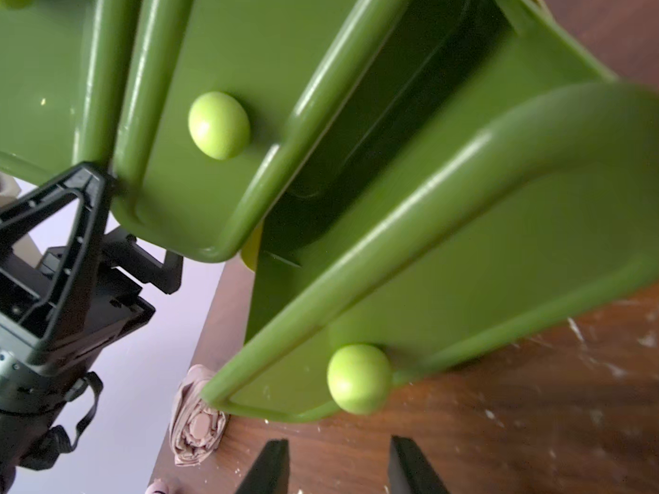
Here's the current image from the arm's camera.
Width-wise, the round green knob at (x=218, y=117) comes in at 2.4 cm.
